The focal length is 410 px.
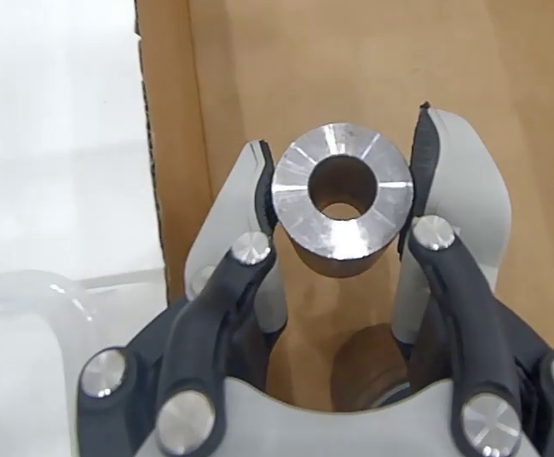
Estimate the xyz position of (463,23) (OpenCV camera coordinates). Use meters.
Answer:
(0.092, -0.103, 0.181)

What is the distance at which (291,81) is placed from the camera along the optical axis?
0.627 ft

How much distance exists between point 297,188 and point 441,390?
0.060m

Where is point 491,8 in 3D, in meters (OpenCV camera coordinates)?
(0.109, -0.113, 0.179)

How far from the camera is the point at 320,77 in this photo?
0.622 ft

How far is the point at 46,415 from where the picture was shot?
0.208 meters

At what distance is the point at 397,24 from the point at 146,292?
0.174 meters

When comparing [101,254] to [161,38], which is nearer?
[161,38]

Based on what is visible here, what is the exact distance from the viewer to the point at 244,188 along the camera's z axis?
0.109 metres

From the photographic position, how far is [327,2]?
18.9 cm

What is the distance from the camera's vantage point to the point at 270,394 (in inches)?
7.57

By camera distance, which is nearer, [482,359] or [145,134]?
[482,359]

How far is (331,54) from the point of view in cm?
18.9

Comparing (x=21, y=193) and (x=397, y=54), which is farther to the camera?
(x=21, y=193)

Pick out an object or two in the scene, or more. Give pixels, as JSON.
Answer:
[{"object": "short silver metal bushing", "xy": [341, 199]}]

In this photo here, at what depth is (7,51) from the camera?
0.212 m

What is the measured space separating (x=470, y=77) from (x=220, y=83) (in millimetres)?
124

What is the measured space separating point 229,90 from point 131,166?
58 mm
